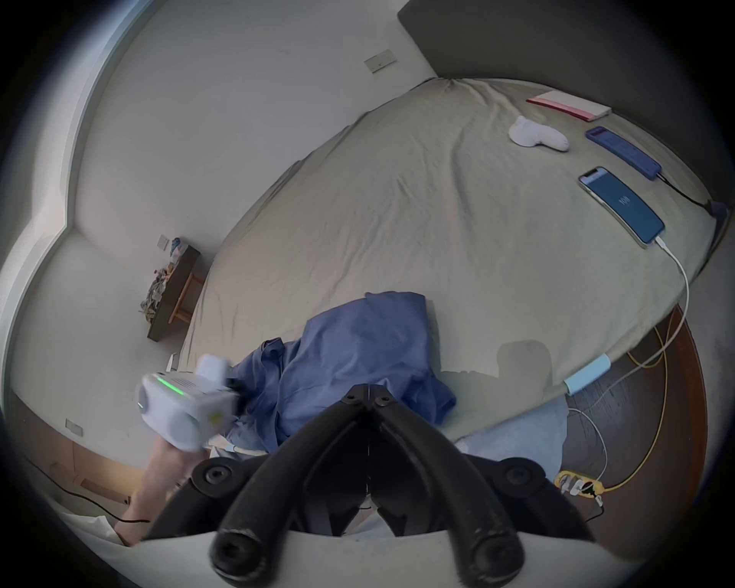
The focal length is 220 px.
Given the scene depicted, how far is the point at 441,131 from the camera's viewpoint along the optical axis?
0.448 metres

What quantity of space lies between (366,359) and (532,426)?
170mm

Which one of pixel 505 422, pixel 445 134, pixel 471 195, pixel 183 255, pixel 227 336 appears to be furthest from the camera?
pixel 183 255

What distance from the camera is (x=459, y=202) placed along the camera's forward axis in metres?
0.306

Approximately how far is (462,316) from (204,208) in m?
1.860

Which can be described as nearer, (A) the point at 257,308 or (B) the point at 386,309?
(B) the point at 386,309

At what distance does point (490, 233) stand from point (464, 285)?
84mm

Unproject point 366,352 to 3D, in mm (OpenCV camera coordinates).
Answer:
(-1, 55, 203)

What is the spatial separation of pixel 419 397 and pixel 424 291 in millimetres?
139

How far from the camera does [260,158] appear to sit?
113.9cm

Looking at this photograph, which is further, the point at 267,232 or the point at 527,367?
the point at 267,232

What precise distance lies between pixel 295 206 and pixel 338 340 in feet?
2.256

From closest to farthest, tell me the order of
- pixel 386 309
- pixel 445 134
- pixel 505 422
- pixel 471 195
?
pixel 505 422, pixel 386 309, pixel 471 195, pixel 445 134

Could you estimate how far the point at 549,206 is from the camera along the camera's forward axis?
0.694 feet

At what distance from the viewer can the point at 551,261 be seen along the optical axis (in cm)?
18.7

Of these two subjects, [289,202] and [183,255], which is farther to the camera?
[183,255]

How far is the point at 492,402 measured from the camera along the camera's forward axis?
0.165 meters

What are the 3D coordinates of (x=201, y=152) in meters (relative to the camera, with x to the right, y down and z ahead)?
(-1.091, -0.938, 0.951)

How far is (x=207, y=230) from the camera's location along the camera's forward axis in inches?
57.12

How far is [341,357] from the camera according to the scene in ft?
0.720

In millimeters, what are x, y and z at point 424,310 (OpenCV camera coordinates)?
(58, 17, 219)

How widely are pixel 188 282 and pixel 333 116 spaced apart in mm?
1614

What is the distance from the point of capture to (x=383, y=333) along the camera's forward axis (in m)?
0.213
